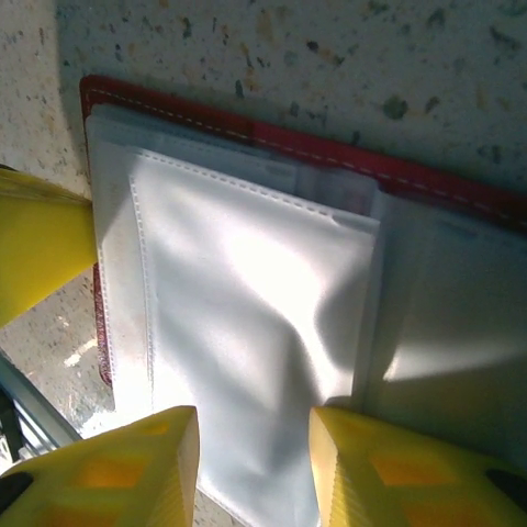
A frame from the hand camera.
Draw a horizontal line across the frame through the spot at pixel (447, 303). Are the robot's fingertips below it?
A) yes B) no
A)
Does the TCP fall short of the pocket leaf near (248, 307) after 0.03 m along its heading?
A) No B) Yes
A)
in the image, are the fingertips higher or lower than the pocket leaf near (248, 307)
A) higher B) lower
B)
